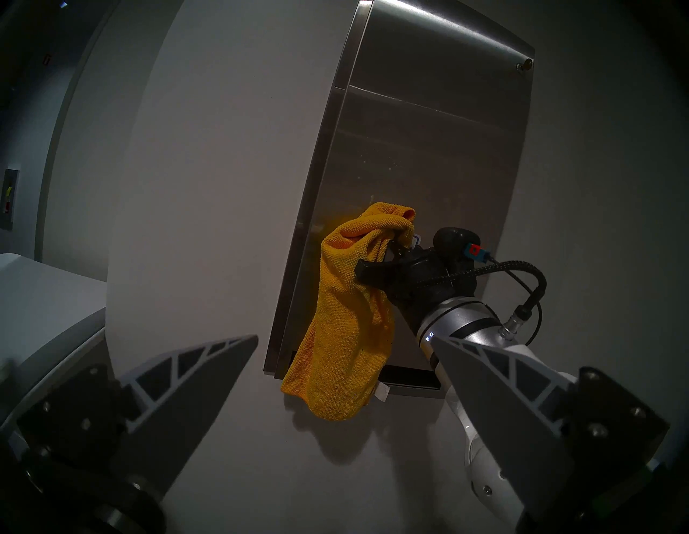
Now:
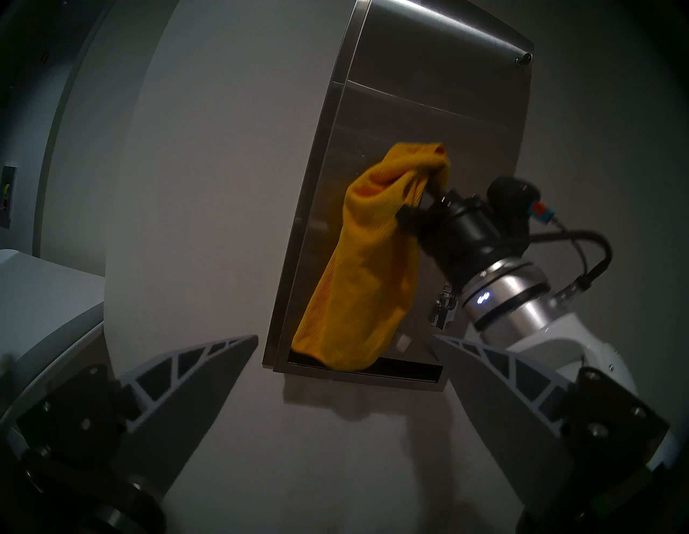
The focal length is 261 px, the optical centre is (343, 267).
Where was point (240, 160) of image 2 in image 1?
[242, 165]
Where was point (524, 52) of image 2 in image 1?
[526, 57]
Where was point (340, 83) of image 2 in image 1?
[341, 89]
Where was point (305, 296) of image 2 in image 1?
[306, 301]
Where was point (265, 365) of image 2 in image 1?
[266, 372]
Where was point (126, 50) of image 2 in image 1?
[129, 53]
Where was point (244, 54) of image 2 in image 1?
[246, 59]
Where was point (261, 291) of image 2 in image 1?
[263, 295]
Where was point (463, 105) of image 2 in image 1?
[464, 110]
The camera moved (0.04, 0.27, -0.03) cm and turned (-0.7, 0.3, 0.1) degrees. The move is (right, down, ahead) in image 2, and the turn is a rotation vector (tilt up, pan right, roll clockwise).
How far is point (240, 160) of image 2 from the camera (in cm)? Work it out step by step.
In image 1: (242, 165)
Lens distortion: small
Without the rotation = (242, 165) rotated by (0.7, -0.3, -0.1) degrees = (240, 161)
Shift in y = 161 − 160 = 1 px, too small to triangulate
Depth ≈ 36.7 cm
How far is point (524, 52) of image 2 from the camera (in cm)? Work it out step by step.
In image 1: (526, 57)
Lens distortion: too large to triangulate
Depth ≈ 35.8 cm
